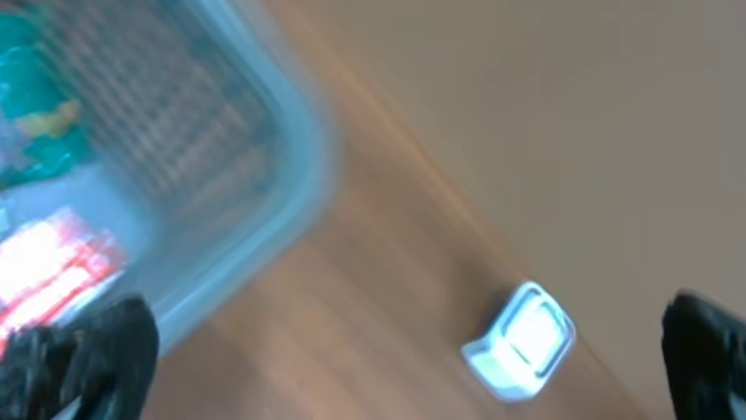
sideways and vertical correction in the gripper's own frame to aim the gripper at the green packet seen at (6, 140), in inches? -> left by 13.0 in / down by 3.8 in
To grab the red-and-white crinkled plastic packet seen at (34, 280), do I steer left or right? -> left
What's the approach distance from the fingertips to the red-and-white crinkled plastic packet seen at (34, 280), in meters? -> about 0.225 m
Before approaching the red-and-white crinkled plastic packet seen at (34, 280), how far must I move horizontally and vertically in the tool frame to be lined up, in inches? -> left by 11.6 in / down by 7.5 in
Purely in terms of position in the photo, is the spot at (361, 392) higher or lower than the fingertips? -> lower
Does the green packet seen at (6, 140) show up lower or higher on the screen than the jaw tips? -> higher
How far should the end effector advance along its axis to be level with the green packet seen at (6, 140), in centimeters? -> about 28.6 cm
